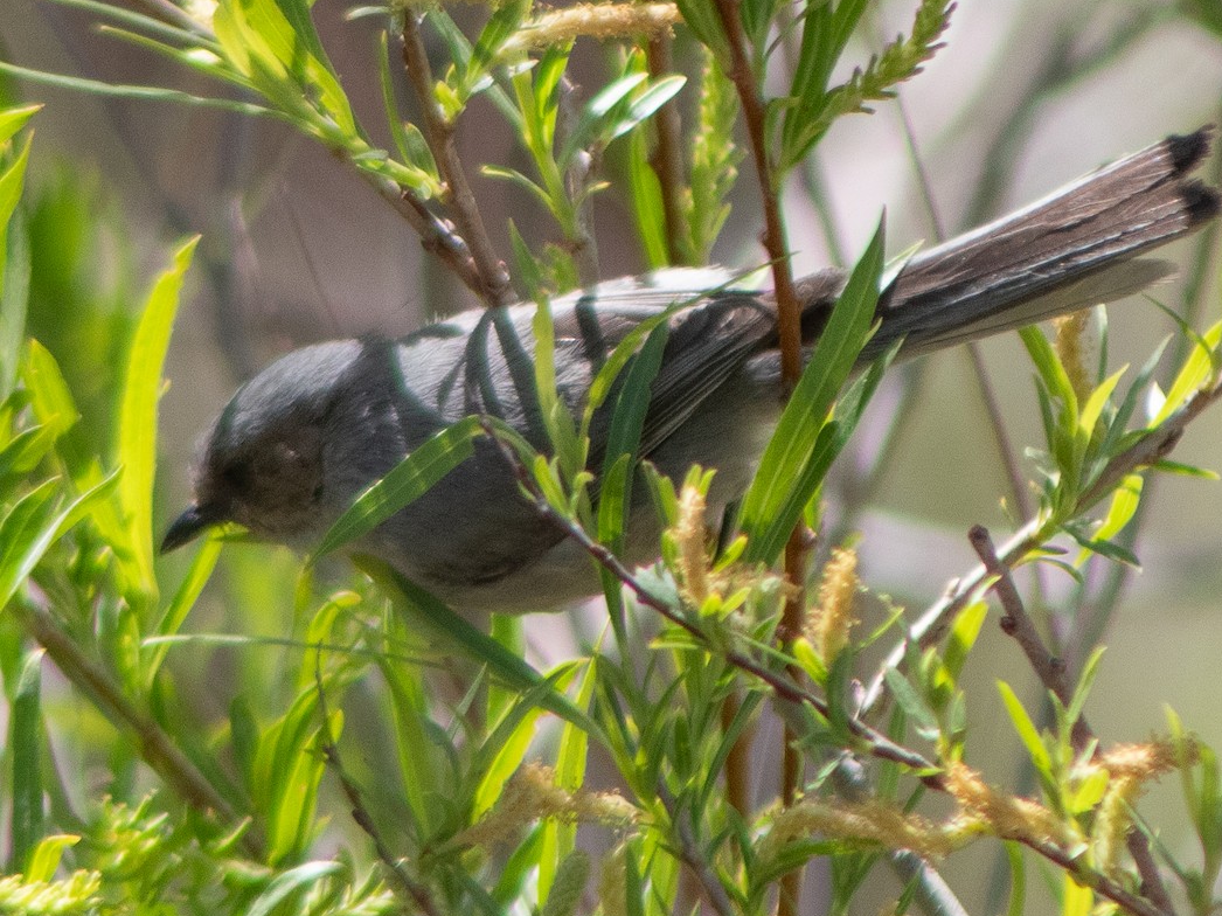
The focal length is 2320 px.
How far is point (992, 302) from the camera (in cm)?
31.1
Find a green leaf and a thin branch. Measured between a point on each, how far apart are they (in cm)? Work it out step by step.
Green leaf: at (145, 423), depth ≈ 24.4 cm
Thin branch: at (1115, 473), depth ≈ 23.1 cm
Gap in the image plane ≈ 10.0 cm
Depth gap = 24.4 − 23.1 = 1.3 cm
Straight-line distance = √(gap in the image plane² + depth gap²) = √(10.0² + 1.3²) = 10.1 cm
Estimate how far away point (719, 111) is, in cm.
27.1
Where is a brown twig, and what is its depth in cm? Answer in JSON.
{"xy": [780, 304], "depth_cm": 23.1}
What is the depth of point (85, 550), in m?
0.245
